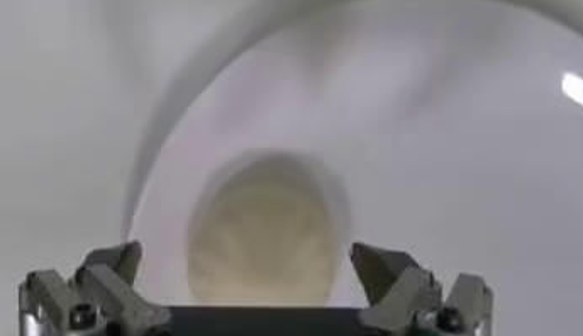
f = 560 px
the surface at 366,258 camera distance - 22 centimeters
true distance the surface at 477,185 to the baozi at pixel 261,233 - 13 centimeters
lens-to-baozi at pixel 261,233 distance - 28 centimeters
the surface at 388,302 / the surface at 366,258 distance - 5 centimeters
